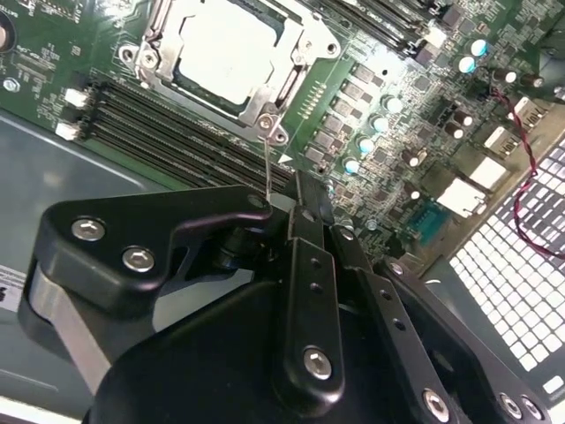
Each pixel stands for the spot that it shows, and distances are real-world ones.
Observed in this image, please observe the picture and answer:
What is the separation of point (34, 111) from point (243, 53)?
129 mm

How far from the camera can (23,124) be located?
0.667ft

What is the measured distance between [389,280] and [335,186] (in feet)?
0.385

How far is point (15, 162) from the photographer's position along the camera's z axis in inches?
8.27

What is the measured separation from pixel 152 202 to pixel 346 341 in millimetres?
58

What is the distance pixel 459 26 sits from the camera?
183 millimetres

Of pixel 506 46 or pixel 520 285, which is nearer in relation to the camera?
pixel 520 285

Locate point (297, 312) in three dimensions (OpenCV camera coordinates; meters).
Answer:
(0.003, 0.021, 0.073)

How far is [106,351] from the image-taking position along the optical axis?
0.062m

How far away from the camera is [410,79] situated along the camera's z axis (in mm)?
196

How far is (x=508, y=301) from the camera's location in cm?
16.2

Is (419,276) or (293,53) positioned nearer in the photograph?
(293,53)

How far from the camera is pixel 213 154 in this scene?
0.214 m

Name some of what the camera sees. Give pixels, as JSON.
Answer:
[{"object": "thin wire lever", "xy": [267, 159]}]

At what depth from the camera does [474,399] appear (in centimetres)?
8.1

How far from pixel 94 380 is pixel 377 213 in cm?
20.0

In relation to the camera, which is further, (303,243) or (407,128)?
(407,128)

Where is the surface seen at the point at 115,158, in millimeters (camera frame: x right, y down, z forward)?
(-103, -32, 216)
